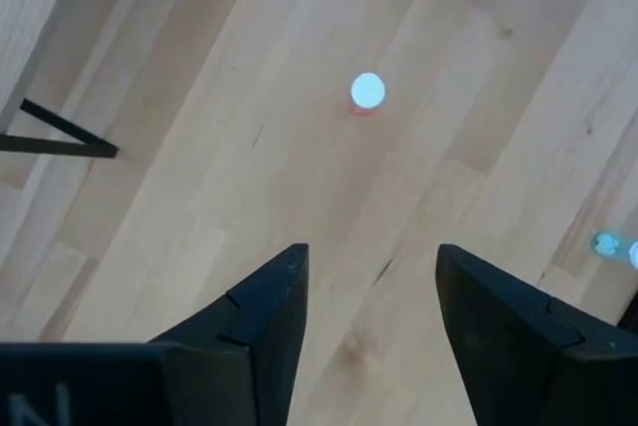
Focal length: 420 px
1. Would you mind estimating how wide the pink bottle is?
0.029 m
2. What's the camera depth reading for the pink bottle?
0.334 m
